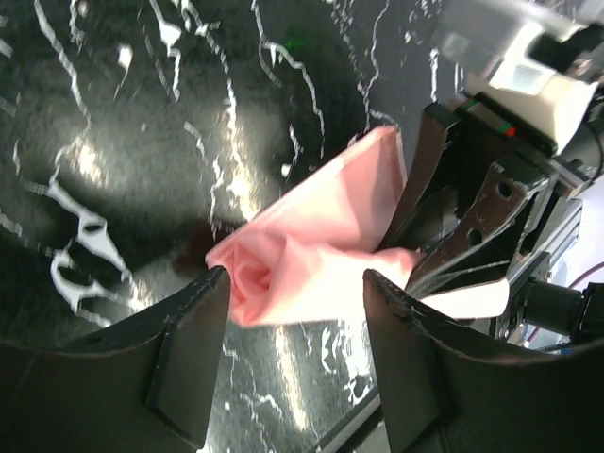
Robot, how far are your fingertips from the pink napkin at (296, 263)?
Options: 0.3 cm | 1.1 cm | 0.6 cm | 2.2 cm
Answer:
2.2 cm
